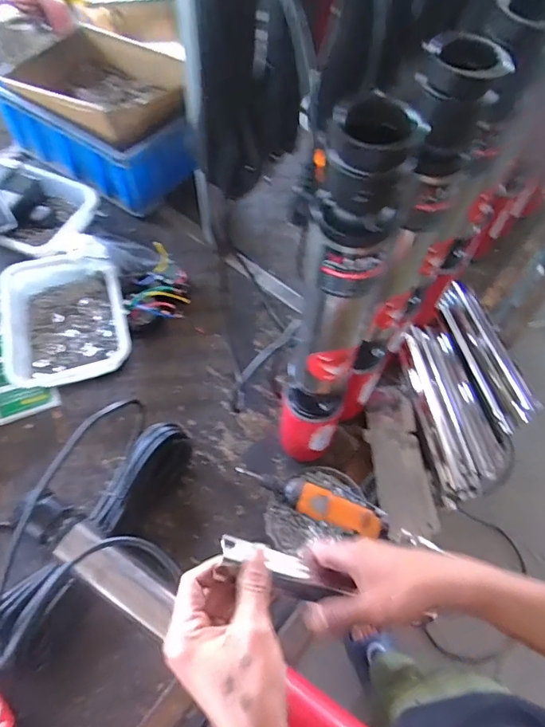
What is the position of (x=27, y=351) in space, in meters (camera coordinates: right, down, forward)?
(-0.407, -0.019, 0.769)

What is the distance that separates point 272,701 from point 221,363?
0.565 metres

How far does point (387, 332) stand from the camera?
1.921 feet

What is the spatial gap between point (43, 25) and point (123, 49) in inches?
42.60

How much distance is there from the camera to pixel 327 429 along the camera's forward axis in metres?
0.616

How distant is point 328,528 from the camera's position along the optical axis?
0.652m

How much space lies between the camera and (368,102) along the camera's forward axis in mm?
295

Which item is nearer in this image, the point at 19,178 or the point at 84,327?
the point at 84,327

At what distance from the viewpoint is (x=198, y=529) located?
68.6cm

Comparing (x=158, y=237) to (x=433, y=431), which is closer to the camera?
(x=433, y=431)

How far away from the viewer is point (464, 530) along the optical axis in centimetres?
154.7

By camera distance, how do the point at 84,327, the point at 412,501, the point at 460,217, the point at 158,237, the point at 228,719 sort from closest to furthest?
the point at 228,719
the point at 460,217
the point at 412,501
the point at 84,327
the point at 158,237

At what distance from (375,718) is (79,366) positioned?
27.91 inches

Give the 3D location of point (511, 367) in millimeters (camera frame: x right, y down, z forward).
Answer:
(409, 6, 794)

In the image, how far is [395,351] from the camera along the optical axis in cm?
77.7

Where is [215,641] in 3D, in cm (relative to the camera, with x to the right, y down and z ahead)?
(-4.1, 19.8, 33.1)

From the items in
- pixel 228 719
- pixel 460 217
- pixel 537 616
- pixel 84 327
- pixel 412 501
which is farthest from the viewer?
pixel 84 327

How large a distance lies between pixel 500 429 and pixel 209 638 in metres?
0.592

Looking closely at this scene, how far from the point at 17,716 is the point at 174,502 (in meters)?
0.297

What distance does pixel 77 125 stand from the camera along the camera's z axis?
889 mm

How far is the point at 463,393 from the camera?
2.565 ft

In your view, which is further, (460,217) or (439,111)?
(460,217)

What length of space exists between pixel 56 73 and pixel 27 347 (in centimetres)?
70.7
